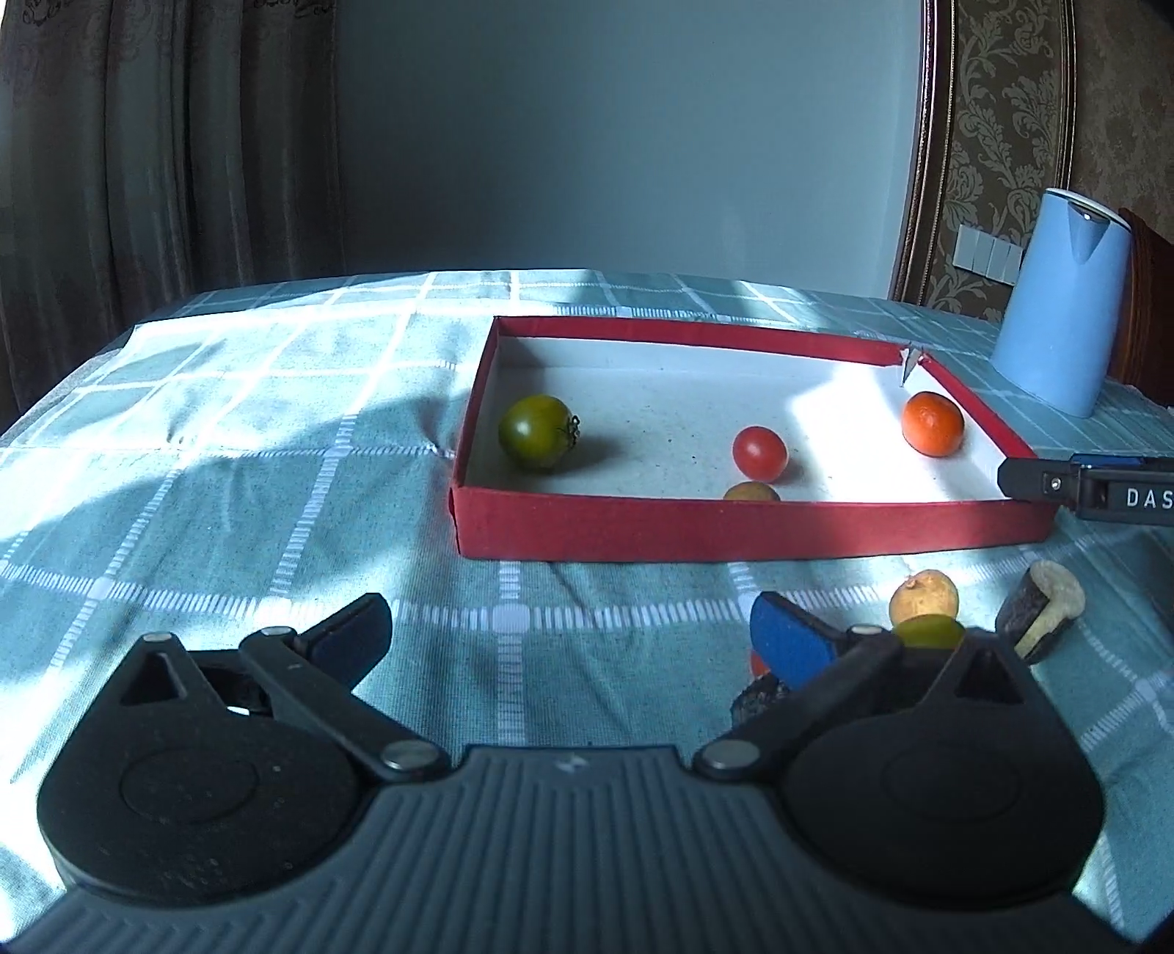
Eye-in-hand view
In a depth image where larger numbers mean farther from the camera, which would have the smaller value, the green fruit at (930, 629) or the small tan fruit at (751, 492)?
the green fruit

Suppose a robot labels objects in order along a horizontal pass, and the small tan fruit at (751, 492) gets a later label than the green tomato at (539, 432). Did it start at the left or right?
left

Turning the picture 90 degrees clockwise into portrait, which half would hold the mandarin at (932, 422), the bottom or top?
bottom

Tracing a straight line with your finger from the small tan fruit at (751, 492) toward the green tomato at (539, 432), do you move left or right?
left

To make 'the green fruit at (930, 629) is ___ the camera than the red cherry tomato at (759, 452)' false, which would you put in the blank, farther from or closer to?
farther from

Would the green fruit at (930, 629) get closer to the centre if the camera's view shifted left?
no

